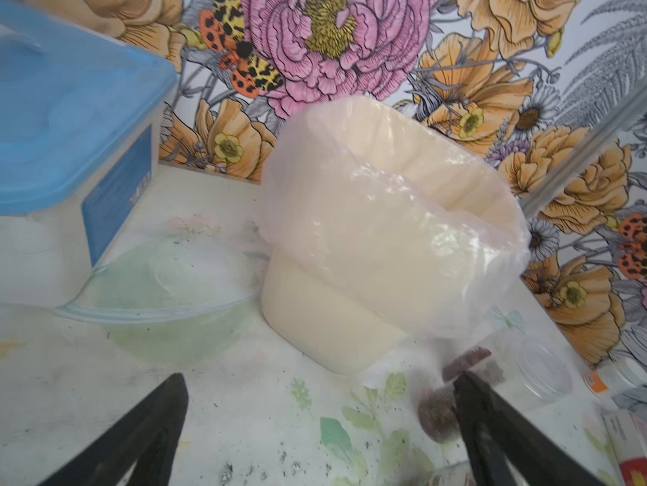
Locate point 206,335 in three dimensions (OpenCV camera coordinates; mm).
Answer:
(-146, 107, 345)

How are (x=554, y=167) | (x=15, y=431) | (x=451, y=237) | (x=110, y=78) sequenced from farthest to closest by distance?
1. (x=554, y=167)
2. (x=110, y=78)
3. (x=15, y=431)
4. (x=451, y=237)

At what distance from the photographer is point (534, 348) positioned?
0.282 meters

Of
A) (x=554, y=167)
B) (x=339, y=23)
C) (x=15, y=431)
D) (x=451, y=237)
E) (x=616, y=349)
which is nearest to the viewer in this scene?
(x=451, y=237)

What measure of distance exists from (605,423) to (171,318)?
0.750 m

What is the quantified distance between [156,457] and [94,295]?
0.335 meters

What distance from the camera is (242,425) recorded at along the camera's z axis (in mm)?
298

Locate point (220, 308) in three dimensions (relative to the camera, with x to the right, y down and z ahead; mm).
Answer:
(-141, 82, 374)

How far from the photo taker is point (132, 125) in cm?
29.2

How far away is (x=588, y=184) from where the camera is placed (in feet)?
2.280

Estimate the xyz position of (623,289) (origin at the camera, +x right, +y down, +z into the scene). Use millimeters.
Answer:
(683, 98, 617)

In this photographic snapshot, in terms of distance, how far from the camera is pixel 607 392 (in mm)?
527

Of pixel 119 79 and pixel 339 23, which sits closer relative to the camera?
pixel 119 79

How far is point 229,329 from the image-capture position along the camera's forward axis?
0.359m

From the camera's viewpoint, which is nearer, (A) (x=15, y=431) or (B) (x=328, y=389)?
(A) (x=15, y=431)

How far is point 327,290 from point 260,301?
163mm

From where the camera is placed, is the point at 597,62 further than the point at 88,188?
Yes

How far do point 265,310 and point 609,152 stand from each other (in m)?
0.886

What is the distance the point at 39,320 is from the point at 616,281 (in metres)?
1.037

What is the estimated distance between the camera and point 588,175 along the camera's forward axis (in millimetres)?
697

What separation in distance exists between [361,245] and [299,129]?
0.342 feet

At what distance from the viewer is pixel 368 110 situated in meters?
0.346

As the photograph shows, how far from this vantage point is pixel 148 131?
0.385 m
